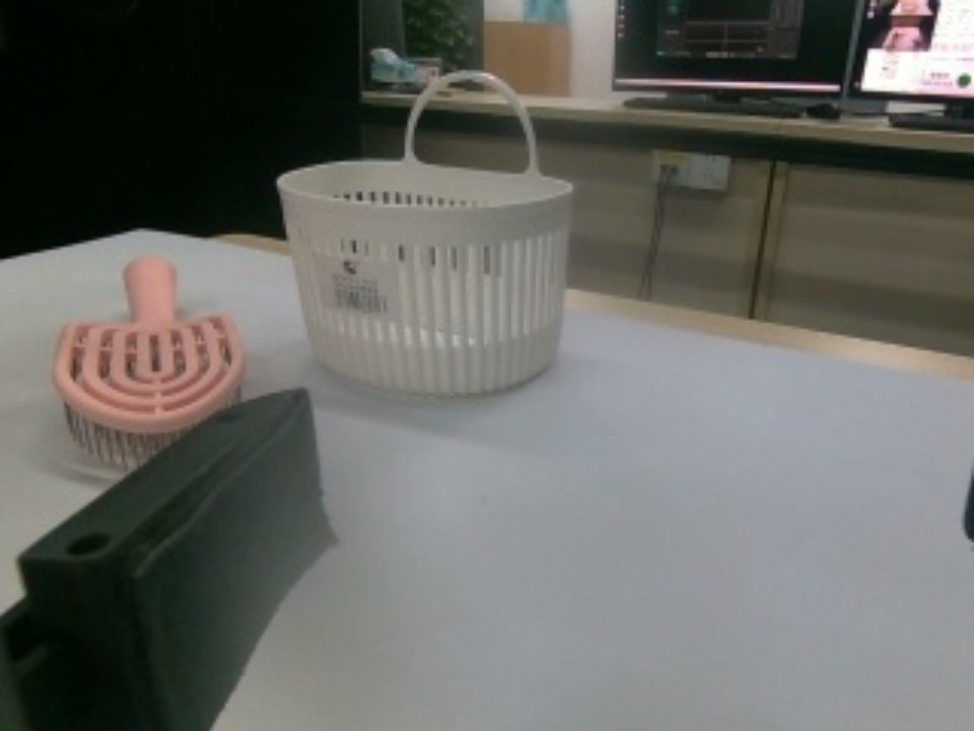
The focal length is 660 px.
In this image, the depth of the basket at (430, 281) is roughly 31.2 centimetres.
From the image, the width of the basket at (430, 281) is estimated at 14.3 centimetres.
